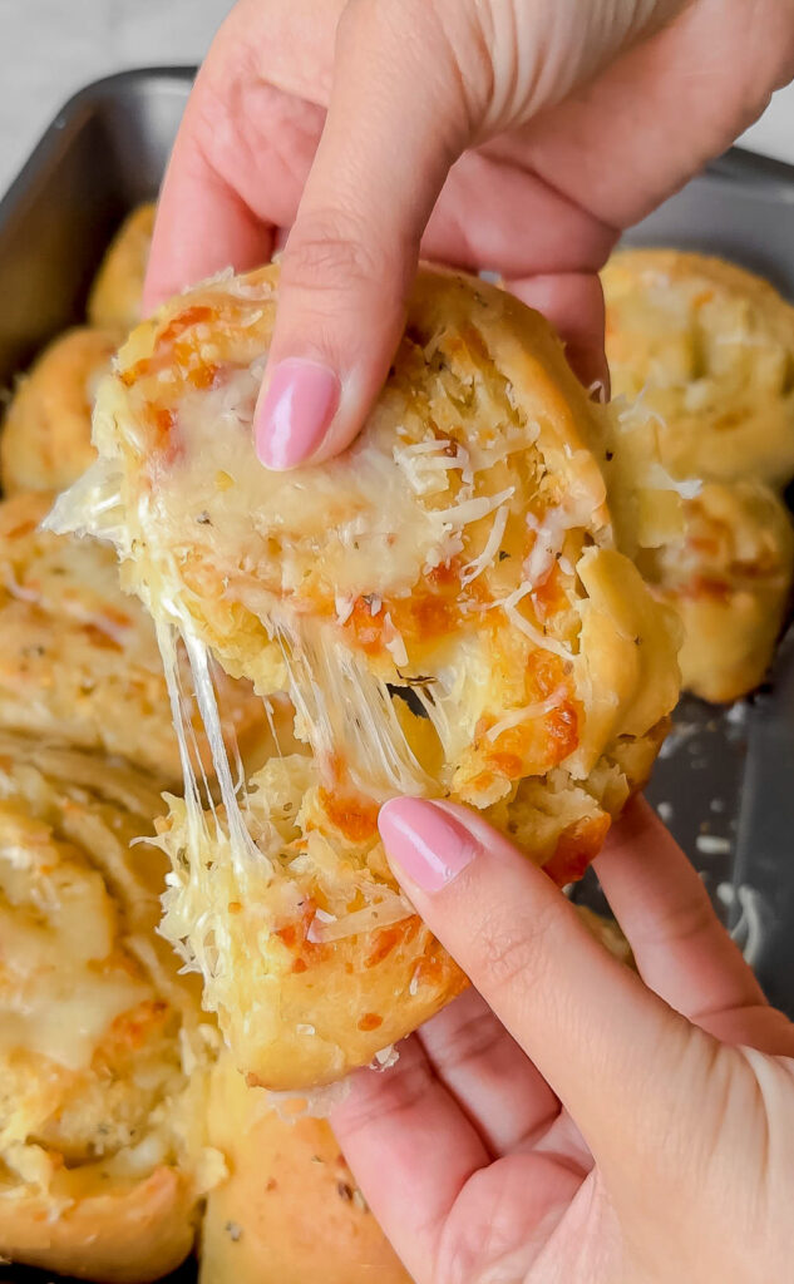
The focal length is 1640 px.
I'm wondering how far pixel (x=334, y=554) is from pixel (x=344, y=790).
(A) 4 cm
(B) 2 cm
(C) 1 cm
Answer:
A
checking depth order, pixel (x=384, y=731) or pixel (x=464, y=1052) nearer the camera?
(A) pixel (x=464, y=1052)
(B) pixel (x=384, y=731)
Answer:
B
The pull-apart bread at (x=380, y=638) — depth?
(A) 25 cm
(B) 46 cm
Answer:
A
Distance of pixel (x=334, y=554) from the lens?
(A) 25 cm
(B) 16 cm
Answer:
A
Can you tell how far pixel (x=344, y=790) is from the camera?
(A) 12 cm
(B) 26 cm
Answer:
B
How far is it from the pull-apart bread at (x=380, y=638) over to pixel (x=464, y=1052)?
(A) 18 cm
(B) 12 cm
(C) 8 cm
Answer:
B
